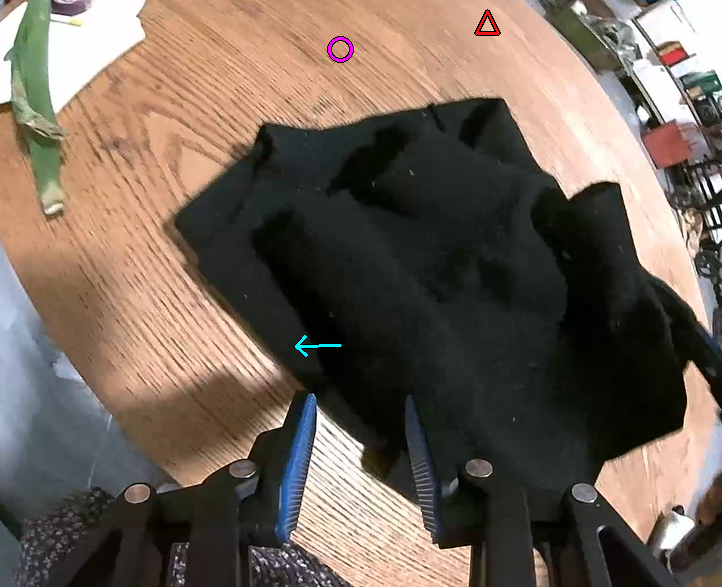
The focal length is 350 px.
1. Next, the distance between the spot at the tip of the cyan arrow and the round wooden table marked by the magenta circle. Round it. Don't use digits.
Twenty-four centimetres
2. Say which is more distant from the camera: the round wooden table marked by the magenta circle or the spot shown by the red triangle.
The spot shown by the red triangle
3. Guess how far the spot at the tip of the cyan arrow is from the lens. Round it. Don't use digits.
Eighteen centimetres
